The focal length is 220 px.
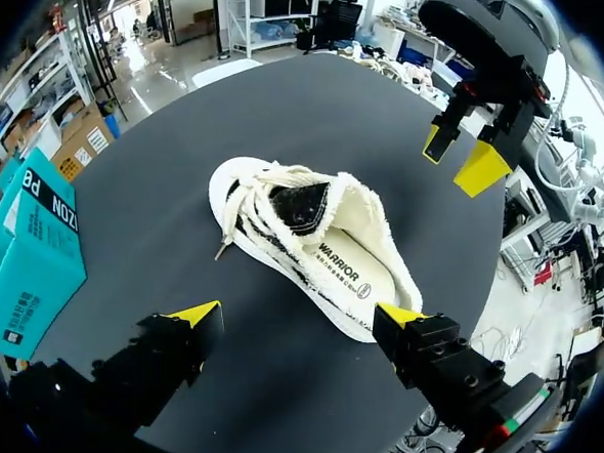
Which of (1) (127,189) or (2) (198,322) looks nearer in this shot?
(2) (198,322)

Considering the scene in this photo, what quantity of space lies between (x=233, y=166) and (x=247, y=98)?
27.6 centimetres

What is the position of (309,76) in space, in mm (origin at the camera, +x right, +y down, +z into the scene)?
(20, -371, 442)

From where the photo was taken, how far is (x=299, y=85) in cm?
41.2

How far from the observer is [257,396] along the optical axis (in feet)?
0.53

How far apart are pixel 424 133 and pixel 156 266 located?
0.52 meters

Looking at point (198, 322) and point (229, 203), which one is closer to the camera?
point (198, 322)

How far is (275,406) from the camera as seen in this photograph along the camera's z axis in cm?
15.7

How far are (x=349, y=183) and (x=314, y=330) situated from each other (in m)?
0.15

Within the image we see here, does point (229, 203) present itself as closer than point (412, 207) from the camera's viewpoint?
Yes

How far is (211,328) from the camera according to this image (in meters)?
0.09

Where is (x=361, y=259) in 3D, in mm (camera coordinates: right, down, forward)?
(59, 33, 208)

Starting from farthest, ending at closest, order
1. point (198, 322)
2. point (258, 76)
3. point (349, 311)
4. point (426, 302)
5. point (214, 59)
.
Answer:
point (214, 59)
point (258, 76)
point (426, 302)
point (349, 311)
point (198, 322)

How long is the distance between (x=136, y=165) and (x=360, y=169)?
1.207 feet

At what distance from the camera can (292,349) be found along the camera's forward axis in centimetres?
18.7

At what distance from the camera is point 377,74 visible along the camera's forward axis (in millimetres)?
506

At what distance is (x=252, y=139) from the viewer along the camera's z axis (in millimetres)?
312

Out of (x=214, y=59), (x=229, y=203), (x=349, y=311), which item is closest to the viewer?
(x=349, y=311)

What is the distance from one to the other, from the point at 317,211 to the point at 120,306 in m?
0.26

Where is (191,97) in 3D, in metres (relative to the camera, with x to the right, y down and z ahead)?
(-0.246, -0.291, 0.379)

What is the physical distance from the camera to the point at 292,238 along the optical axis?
0.438ft

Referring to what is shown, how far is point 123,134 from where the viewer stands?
1.055 feet

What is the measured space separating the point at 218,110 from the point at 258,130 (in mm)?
115
